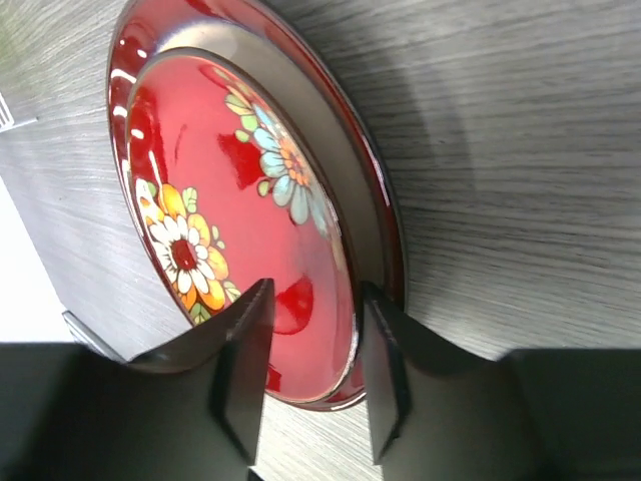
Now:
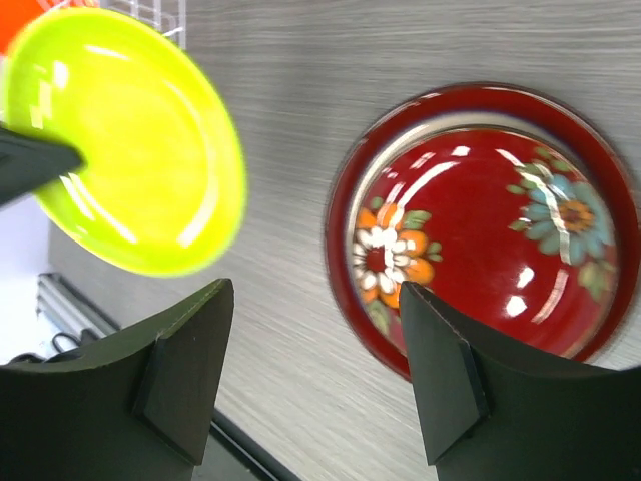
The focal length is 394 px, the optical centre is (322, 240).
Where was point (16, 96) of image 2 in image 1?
out of view
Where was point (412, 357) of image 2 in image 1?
on the gripper
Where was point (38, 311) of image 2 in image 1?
hidden
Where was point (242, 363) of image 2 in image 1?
hidden
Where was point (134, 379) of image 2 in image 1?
on the gripper
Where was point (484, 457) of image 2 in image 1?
on the gripper
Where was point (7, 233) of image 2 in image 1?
[11, 289]
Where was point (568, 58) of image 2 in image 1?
out of view
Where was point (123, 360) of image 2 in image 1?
on the gripper
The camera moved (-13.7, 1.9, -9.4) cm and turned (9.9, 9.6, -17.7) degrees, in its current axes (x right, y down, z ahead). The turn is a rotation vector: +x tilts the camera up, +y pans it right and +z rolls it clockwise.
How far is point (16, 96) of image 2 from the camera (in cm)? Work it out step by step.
Same point in image 1: out of view, so can't triangulate
Depth by eye ≈ 22.1 cm
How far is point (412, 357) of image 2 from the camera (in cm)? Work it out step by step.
Same point in image 1: it moves with the camera, so can't triangulate
Depth by eye ≈ 13.0 cm
